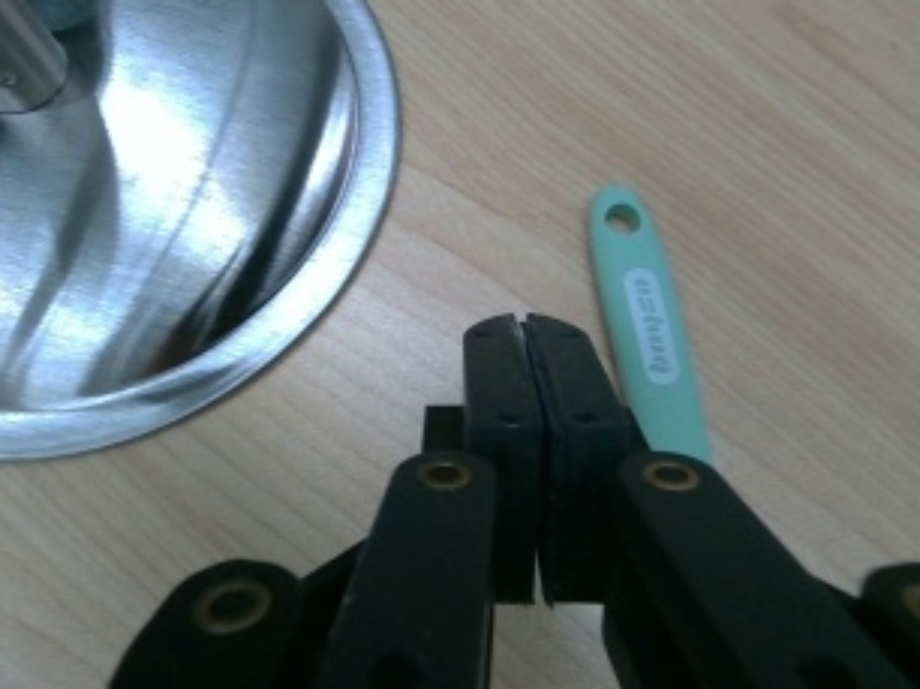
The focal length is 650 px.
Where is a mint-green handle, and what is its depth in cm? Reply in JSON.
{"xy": [632, 266], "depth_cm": 13.4}
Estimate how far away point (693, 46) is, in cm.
15.8
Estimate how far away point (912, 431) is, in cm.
13.1
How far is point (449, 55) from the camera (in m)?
0.155
